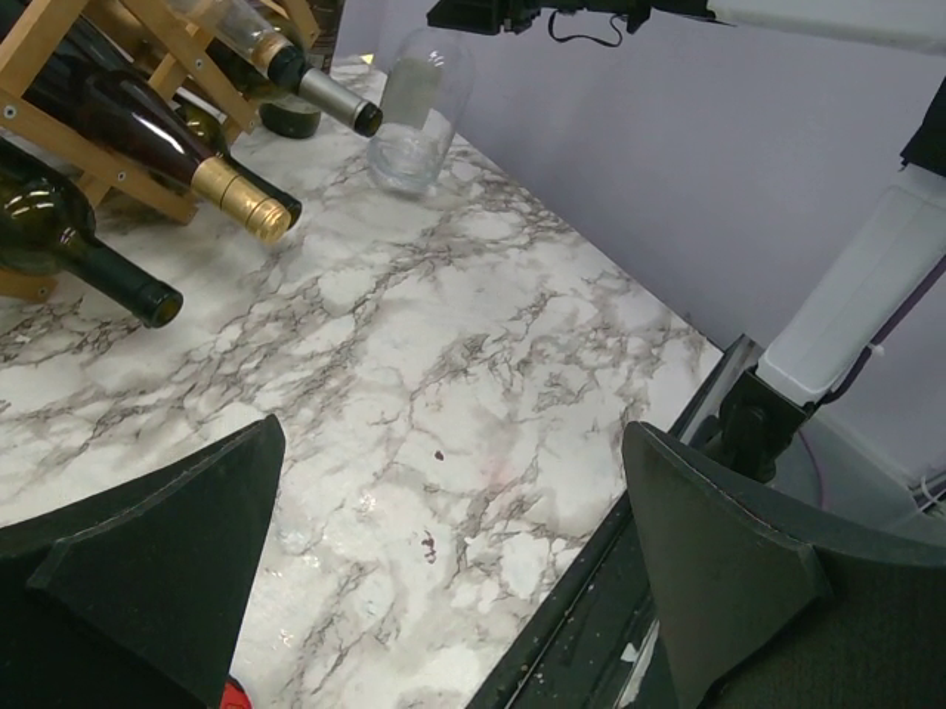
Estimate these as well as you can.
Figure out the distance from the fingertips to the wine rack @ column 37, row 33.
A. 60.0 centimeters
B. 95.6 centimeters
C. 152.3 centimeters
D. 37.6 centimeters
D. 37.6 centimeters
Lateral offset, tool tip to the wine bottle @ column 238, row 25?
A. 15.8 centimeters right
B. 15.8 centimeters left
B. 15.8 centimeters left
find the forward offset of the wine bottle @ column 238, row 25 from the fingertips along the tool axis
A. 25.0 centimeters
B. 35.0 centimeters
B. 35.0 centimeters
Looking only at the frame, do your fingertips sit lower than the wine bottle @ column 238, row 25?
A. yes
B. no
A. yes
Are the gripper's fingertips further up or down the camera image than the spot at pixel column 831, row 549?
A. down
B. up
B. up
